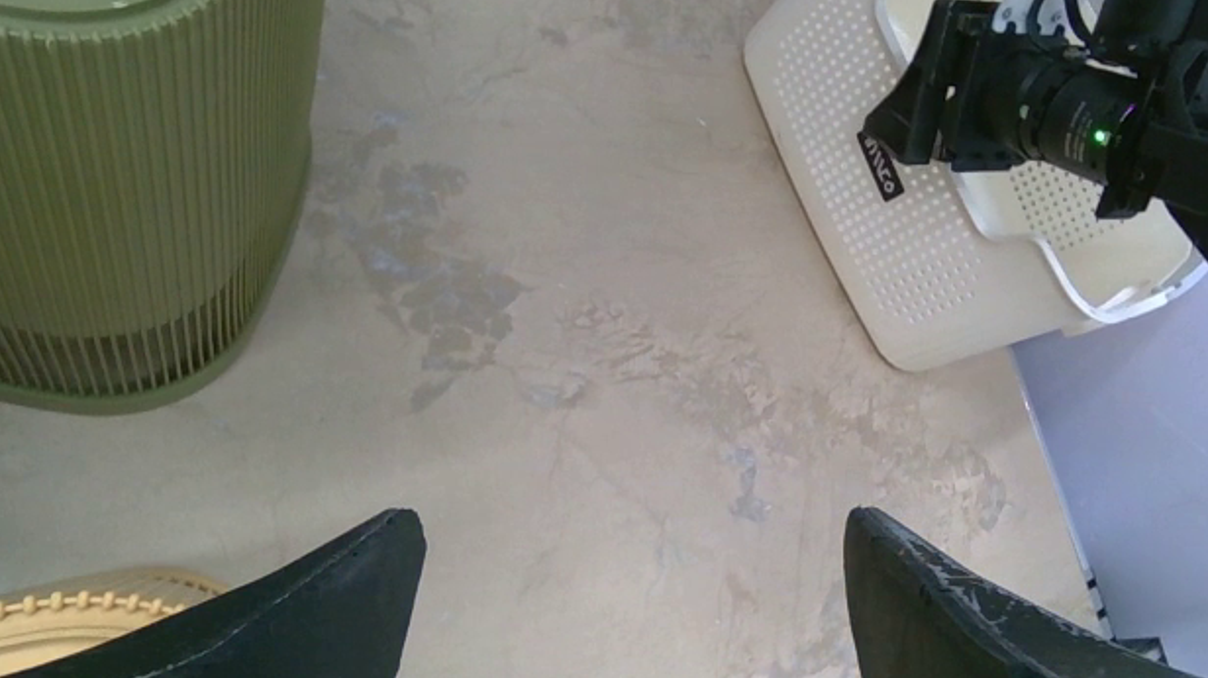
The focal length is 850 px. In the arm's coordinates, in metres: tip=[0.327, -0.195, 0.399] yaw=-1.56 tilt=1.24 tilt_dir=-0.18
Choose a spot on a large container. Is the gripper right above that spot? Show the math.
Large container: at (81, 42)
Spot straight below the gripper: (314, 632)
Gap right in the picture ≈ -0.113 m
Gap up in the picture ≈ 0.119 m
Picture right, in the arm's axes = (cos(yaw), sin(yaw)) = (cos(-1.56), sin(-1.56)) = (0.011, -1.000)
Picture up, in the arm's axes = (-sin(yaw), cos(yaw)) = (1.000, 0.011)
Move = gap right × picture right + gap up × picture up = -0.113 × (0.011, -1.000) + 0.119 × (1.000, 0.011) = (0.118, 0.114) m
Goal = tip + move = (0.327, -0.195) + (0.118, 0.114) = (0.445, -0.081) m
Distance to move = √(0.118² + 0.114²) = 0.164 m
Lined up (within 0.02 m)? 0.164 ≥ 0.02, so no
